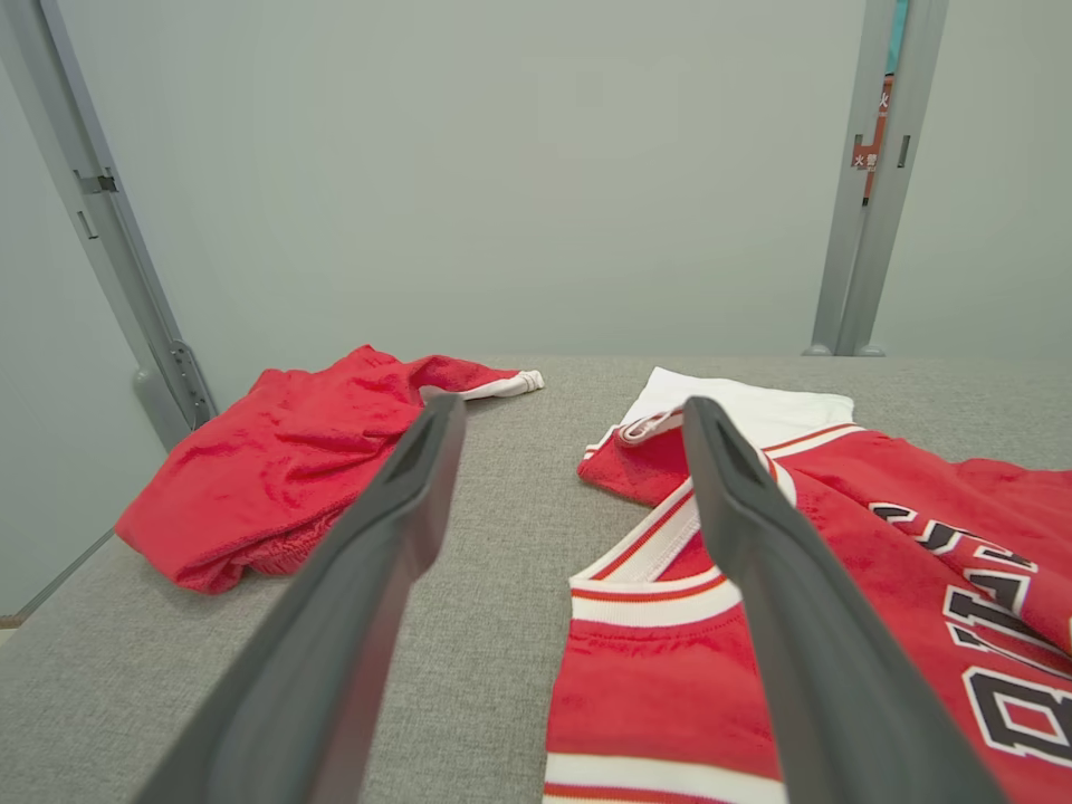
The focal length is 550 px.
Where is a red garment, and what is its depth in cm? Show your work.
Pixel: (257, 484)
Edge pixels: (154, 565), (433, 356)
Size in pixels = √((433 − 154)² + (565 − 356)²) = 349 px
True size ≈ 18.1 cm
Depth = focal length × true size / size in pixels = 550 × 18.1 / 349 = 28.5 cm
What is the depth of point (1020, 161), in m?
0.588
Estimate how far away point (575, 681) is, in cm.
19.9
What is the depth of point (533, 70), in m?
0.615
